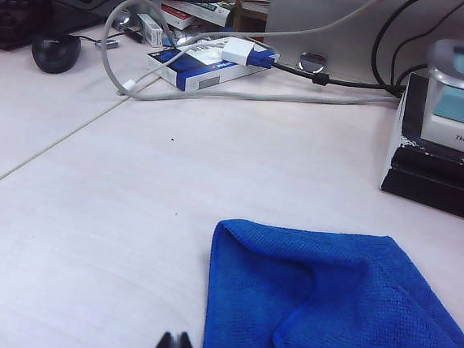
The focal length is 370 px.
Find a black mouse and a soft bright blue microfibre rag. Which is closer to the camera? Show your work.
Black mouse: pixel (55, 53), depth ≈ 51.3 cm
Soft bright blue microfibre rag: pixel (311, 310), depth ≈ 24.8 cm
Compare the depths: 24.8 < 51.3
Closer to the camera: soft bright blue microfibre rag
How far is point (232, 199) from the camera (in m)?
0.348
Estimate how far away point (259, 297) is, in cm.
25.4
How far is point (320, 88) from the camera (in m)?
0.559
